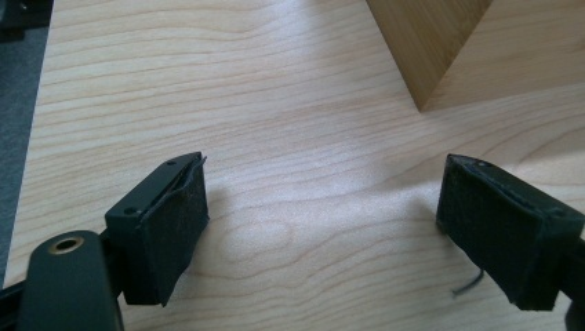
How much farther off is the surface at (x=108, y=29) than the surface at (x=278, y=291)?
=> 44 millimeters
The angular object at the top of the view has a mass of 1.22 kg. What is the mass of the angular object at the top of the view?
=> 1.22 kg
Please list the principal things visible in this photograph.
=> Gripper fingers, a tabletop, an angular wooden object
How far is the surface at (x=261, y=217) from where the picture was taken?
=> 103 millimeters
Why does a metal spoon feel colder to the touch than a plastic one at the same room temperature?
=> Metal conducts heat away from the skin more quickly than plastic does.
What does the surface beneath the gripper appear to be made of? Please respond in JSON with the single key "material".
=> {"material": "wood"}
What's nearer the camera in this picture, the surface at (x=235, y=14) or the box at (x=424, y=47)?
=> The box at (x=424, y=47)
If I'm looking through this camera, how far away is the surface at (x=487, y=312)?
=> 91 millimeters
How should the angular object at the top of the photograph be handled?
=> It should be gripped firmly on its flat sides, with care taken not to let its corner scratch the tabletop.
